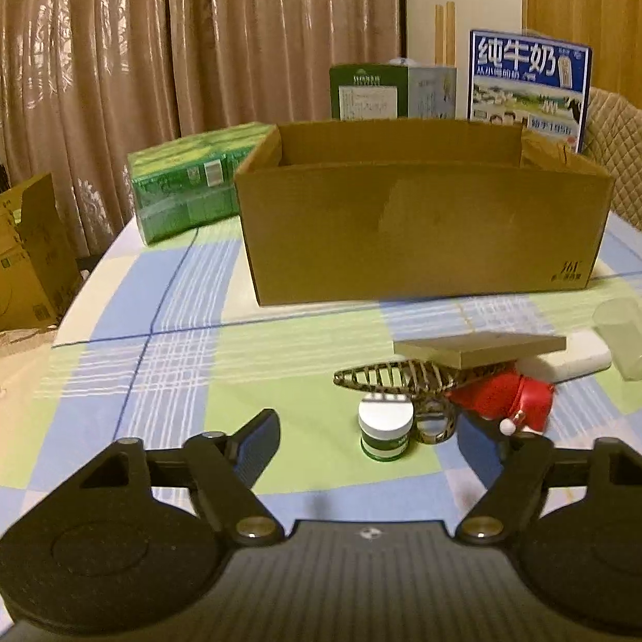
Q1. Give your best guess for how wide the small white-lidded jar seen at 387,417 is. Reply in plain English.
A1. Approximately 2.9 cm.

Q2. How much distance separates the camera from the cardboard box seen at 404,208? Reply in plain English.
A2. Looks like 29.7 cm.

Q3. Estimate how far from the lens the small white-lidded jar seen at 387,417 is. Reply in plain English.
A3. 21.0 cm.

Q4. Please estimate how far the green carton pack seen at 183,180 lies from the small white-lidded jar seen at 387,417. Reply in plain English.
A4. About 41.4 cm.

